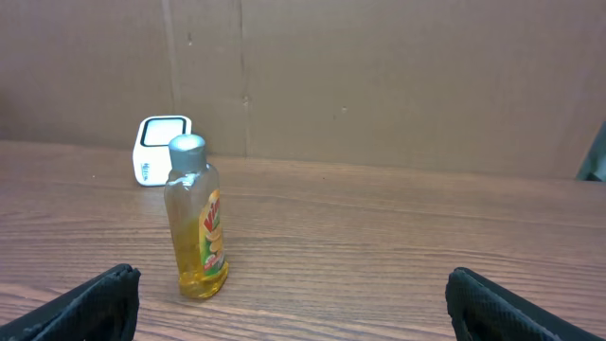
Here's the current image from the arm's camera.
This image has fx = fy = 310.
Which of the yellow bottle located at [192, 184] or the white barcode scanner sits with a smaller gap to the image's upper border? The white barcode scanner.
In a left-to-right scan of the image, is the white barcode scanner met after or before the midpoint? Before.
If the robot shifts sideways to the camera's left, does it go away from or toward the white barcode scanner? Toward.
Which of the white barcode scanner or the yellow bottle located at [192, 184] survives longer if the picture is cropped upward from its bottom? The white barcode scanner.
